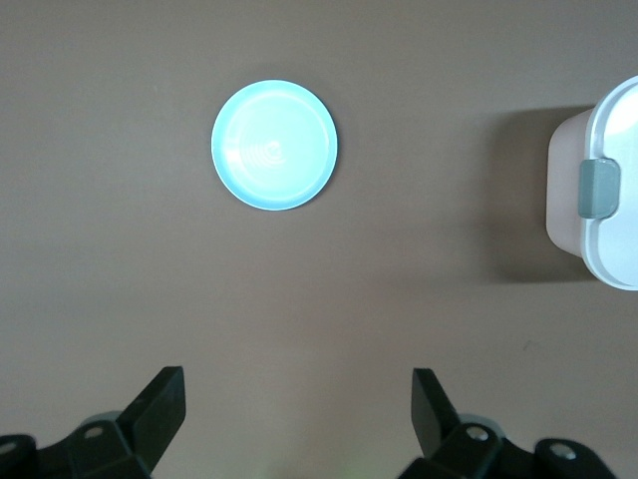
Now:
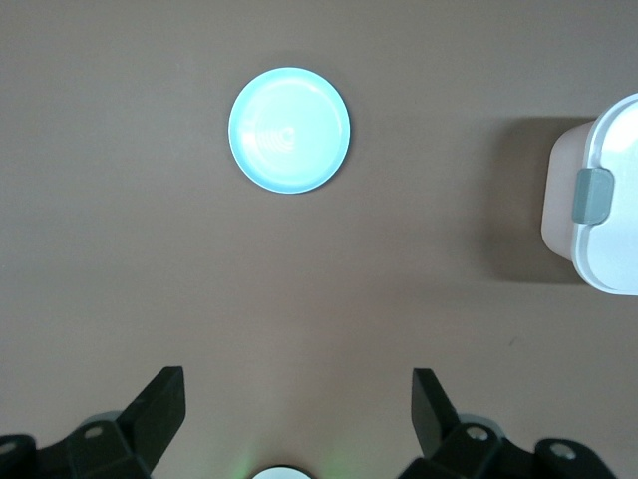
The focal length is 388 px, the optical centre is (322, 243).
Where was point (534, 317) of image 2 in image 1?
[547, 319]
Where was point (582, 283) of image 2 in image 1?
[595, 281]
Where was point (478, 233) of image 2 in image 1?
[481, 234]
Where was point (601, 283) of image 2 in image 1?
[615, 280]
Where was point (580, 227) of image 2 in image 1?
[588, 221]
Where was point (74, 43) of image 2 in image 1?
[48, 73]
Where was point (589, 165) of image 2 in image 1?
[592, 155]
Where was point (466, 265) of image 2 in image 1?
[470, 270]
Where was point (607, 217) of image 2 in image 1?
[616, 209]
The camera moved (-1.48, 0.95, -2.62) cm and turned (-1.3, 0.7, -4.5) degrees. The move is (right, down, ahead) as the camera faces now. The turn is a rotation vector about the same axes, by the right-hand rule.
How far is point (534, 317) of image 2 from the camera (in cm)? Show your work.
Match in image 1: (547, 319)
Lens distortion: small
With the camera's turn undone = (547, 319) rotated by (1.3, -0.7, 4.5) degrees = (533, 326)
Parallax in y = 326 - 317 = 9 px, too small to triangulate
Estimated depth ≈ 63.8 cm
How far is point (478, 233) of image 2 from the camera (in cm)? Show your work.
Match in image 1: (481, 234)
Lens distortion: small
With the camera's turn undone = (481, 234) rotated by (1.3, -0.7, 4.5) degrees = (476, 238)
Parallax in y = 238 - 233 = 5 px, too small to triangulate
Estimated depth ≈ 61.8 cm
